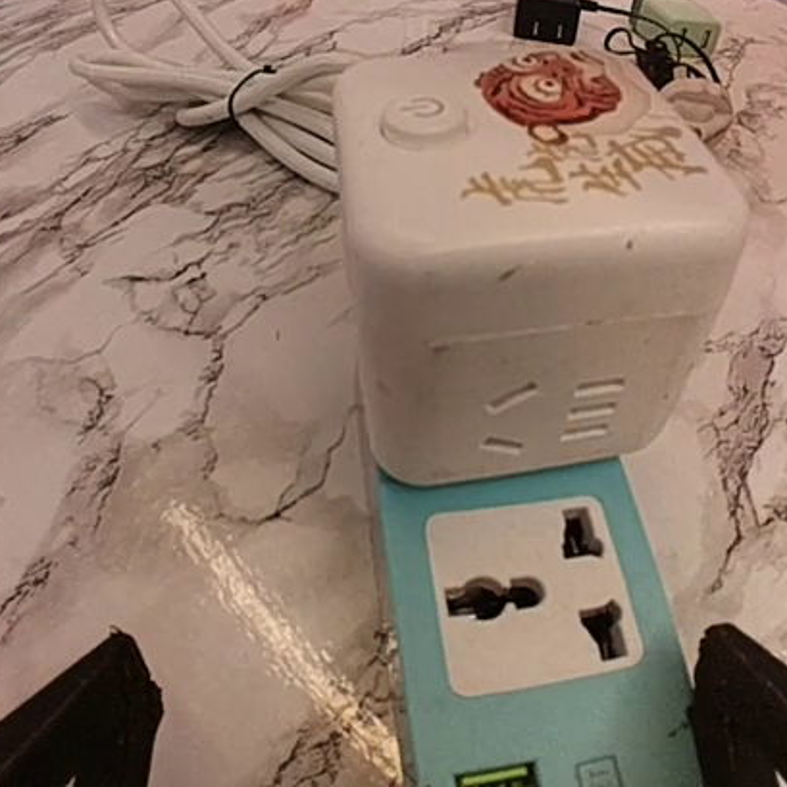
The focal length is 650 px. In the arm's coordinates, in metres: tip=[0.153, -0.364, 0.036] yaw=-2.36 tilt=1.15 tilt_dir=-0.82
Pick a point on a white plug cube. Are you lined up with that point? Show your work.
White plug cube: pixel (543, 228)
Where the gripper would land, going straight down: (421, 679)
Gap right in the image ≈ 0.012 m
Gap up in the image ≈ 0.039 m
Image right, in the arm's axes = (cos(yaw), sin(yaw)) = (cos(-2.36), sin(-2.36)) = (-0.710, -0.704)
Image up, in the arm's axes = (-sin(yaw), cos(yaw)) = (0.704, -0.710)
Move = gap right × image right + gap up × image up = 0.012 × (-0.710, -0.704) + 0.039 × (0.704, -0.710) = (0.019, -0.036) m
Goal = tip + move = (0.153, -0.364) + (0.019, -0.036) = (0.172, -0.400) m
Distance to move = √(0.019² + (-0.036)²) = 0.041 m
Lined up (within 0.02 m)? 0.041 ≥ 0.02, so no
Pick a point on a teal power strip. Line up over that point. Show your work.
Teal power strip: pixel (610, 728)
Where the gripper would land, going straight down: (421, 679)
Gap right in the image ≈ 0.031 m
Gap up in the image ≈ -0.010 m
Image right, in the arm's axes = (cos(yaw), sin(yaw)) = (cos(-2.36), sin(-2.36)) = (-0.710, -0.704)
Image up, in the arm's axes = (-sin(yaw), cos(yaw)) = (0.704, -0.710)
Move = gap right × image right + gap up × image up = 0.031 × (-0.710, -0.704) + (-0.010) × (0.704, -0.710) = (-0.029, -0.015) m
Goal = tip + move = (0.153, -0.364) + (-0.029, -0.015) = (0.124, -0.379) m
Distance to move = √((-0.029)² + (-0.015)²) = 0.033 m
Lined up to begin with (within 0.02 m)? 0.033 ≥ 0.02, so no
